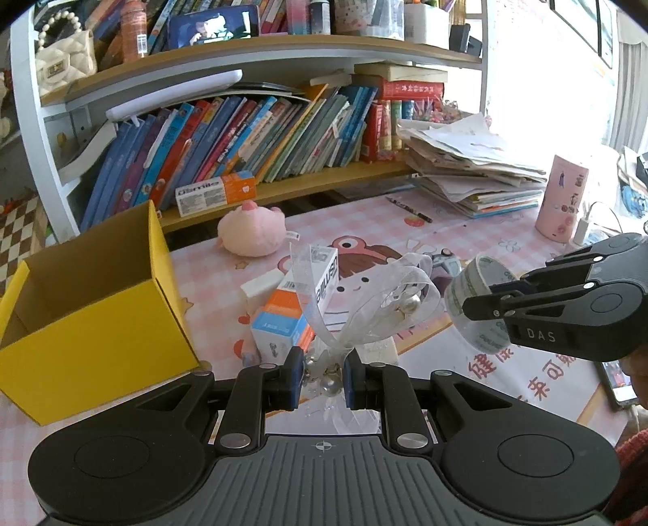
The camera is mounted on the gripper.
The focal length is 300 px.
<question>Tell me the distance from the viewpoint to the point at <98, 378>. (Unit: mm)</question>
<answer>224 mm.</answer>
<question>i need the depth for the open yellow box
(Unit: mm)
Answer "skip" if you can't see it.</question>
<answer>198 mm.</answer>
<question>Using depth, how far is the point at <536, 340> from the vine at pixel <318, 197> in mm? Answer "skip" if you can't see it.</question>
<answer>skip</answer>
<question>What is the depth value of the point at <238, 174> in mm?</question>
<answer>522 mm.</answer>
<question>Along the viewing direction, how far away is the pink bottle at pixel <561, 204> in mm? Answer "skip" if you can't see it.</question>
<answer>425 mm.</answer>
